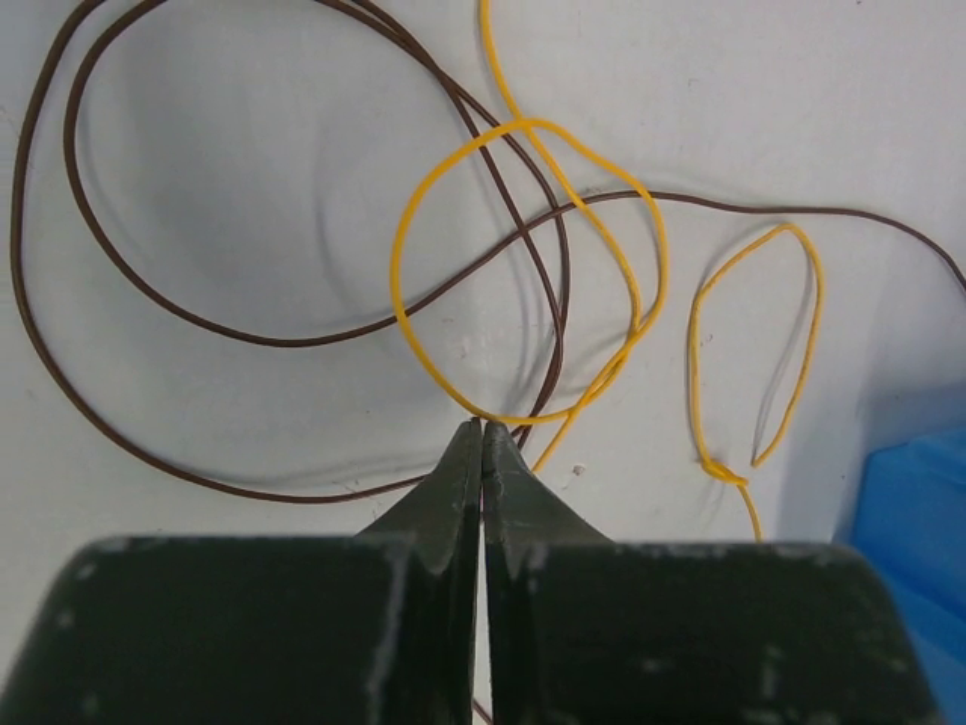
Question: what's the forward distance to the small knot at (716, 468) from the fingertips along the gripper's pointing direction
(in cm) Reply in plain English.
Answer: Moving straight along its axis, the tool tip reaches the level of the small knot at (716, 468) after 2.4 centimetres.

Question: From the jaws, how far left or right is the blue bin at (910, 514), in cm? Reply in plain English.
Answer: Taken left-right from the claw, the blue bin at (910, 514) is located 16.4 centimetres right.

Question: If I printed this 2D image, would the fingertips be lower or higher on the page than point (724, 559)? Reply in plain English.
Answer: In the 2D image, the fingertips appear higher than point (724, 559).

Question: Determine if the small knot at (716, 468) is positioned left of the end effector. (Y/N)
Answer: N

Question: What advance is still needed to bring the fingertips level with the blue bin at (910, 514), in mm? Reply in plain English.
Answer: The forward offset of the blue bin at (910, 514) from the gripper's fingertips along the gripper's pointing direction is 17 millimetres.

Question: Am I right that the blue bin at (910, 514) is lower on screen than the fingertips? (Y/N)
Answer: Y.

